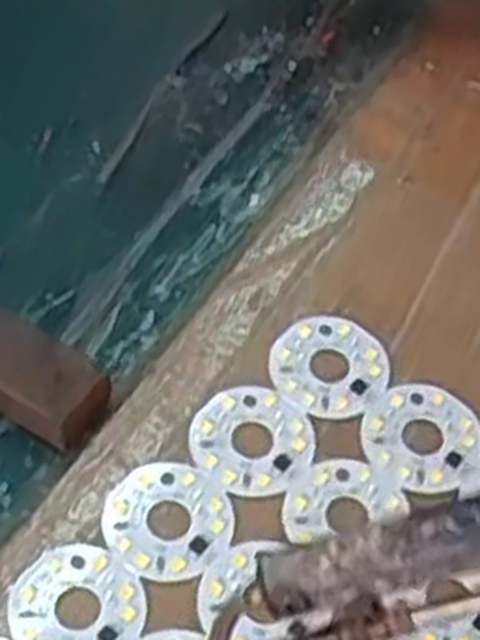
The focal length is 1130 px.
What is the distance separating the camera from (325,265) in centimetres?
31.6

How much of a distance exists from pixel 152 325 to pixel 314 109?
0.316ft

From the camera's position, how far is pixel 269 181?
33.8 centimetres

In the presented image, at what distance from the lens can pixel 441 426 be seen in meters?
0.290

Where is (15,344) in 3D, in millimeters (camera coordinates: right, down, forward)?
(-55, 6, 279)

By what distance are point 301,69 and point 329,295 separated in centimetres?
9.2

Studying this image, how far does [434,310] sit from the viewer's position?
0.307 metres

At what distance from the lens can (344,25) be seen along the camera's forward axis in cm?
38.0

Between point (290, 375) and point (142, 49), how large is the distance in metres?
0.129

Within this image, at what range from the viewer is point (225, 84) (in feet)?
1.189

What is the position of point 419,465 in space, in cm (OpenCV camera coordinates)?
(4.5, 3.7, 28.2)

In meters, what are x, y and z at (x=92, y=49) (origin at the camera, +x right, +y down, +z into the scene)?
(-0.046, -0.083, 0.364)

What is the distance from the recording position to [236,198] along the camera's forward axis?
334 mm

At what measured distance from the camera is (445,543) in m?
0.185

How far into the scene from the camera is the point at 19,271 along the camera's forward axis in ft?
1.033

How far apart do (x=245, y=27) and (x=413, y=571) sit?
23.4 centimetres
